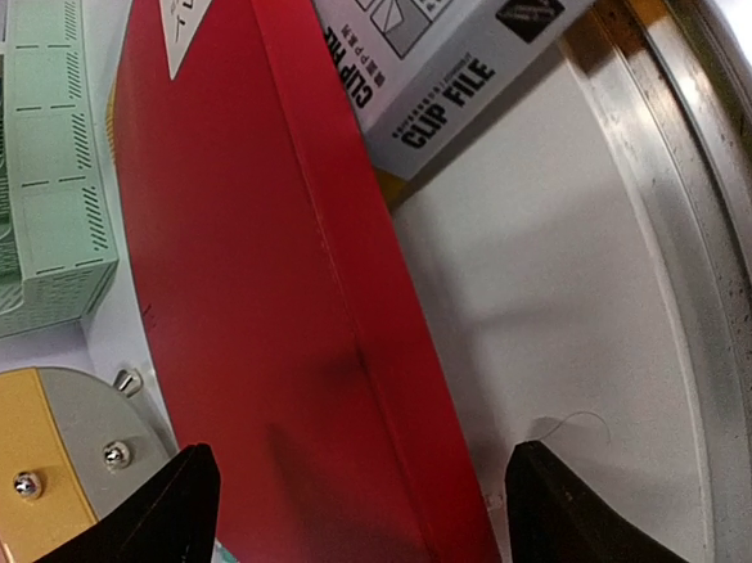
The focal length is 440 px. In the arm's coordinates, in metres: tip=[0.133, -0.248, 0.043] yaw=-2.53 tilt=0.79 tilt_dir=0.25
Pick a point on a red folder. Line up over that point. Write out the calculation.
Red folder: pixel (260, 269)
Going straight down, the gripper lands at: (360, 473)
Gap right in the picture ≈ -0.032 m
Gap up in the picture ≈ 0.045 m
Picture right, in the arm's axes = (cos(yaw), sin(yaw)) = (cos(-2.53), sin(-2.53)) = (-0.819, -0.574)
Picture up, in the arm's axes = (-sin(yaw), cos(yaw)) = (0.574, -0.819)
Move = gap right × picture right + gap up × picture up = -0.032 × (-0.819, -0.574) + 0.045 × (0.574, -0.819) = (0.052, -0.018) m
Target = tip + move = (0.133, -0.248) + (0.052, -0.018) = (0.185, -0.266) m
Length of the move = √(0.052² + (-0.018)²) = 0.055 m
Lined up before the move (within 0.02 m)? 0.055 ≥ 0.02, so no
